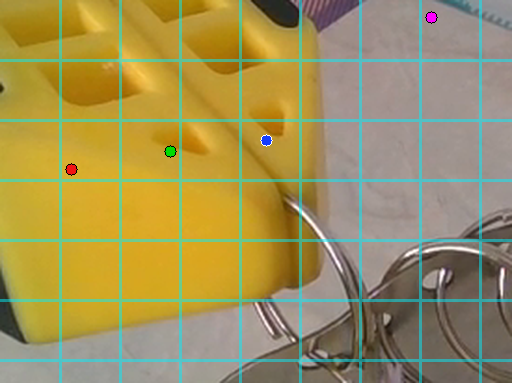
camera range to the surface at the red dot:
3.3 in
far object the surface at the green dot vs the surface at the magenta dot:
the surface at the magenta dot
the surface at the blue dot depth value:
3.5 in
